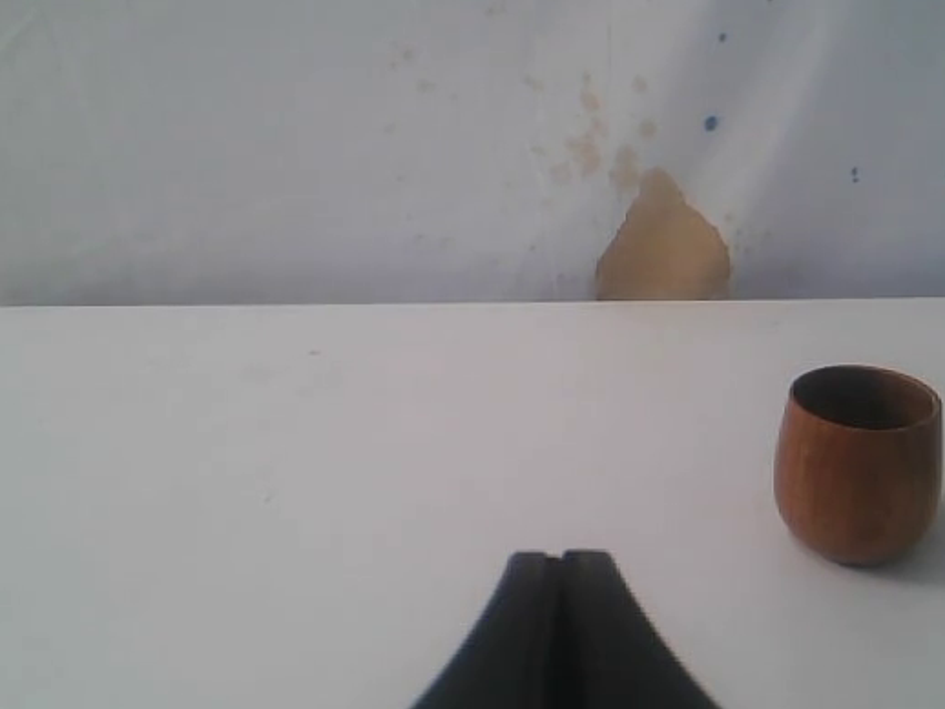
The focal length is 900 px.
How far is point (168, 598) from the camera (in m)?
0.423
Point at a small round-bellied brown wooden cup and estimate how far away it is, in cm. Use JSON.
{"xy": [858, 462], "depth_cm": 38.0}
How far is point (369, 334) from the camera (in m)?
0.667
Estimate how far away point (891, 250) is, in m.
0.695
